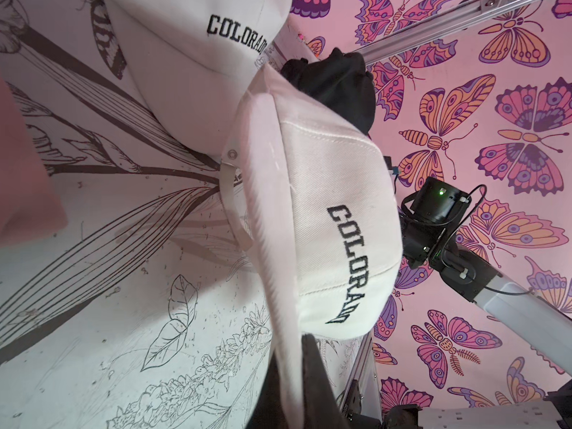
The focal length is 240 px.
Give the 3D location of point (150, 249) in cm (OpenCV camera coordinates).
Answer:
(-10.3, 2.5, 19.2)

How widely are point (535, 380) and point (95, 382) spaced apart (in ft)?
2.815

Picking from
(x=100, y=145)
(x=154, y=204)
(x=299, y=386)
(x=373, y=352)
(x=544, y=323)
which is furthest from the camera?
(x=373, y=352)

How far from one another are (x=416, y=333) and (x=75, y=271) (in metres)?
0.778

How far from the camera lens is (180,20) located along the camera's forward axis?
0.648ft

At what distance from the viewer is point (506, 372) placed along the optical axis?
580mm

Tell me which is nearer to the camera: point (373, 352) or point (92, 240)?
point (92, 240)

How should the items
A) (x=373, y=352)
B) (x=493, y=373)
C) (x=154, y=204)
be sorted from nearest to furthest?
1. (x=154, y=204)
2. (x=493, y=373)
3. (x=373, y=352)

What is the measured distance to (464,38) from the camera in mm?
554

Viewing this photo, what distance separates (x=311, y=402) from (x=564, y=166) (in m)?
0.749

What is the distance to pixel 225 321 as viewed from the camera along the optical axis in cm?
24.9

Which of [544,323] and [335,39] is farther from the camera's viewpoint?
[335,39]

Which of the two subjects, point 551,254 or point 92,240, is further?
point 551,254

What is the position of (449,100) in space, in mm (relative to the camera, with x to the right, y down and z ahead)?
(410, -268, 583)

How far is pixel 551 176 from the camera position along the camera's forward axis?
504mm

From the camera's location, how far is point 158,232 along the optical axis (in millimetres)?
200

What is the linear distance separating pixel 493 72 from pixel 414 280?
0.514m

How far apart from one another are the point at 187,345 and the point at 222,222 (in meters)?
0.107

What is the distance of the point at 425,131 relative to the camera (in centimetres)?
61.7

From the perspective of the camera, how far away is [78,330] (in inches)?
5.97

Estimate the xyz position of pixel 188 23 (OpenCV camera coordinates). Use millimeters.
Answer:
(-79, -147, 200)

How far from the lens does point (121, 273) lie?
17.4cm

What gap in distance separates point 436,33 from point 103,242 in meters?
0.748
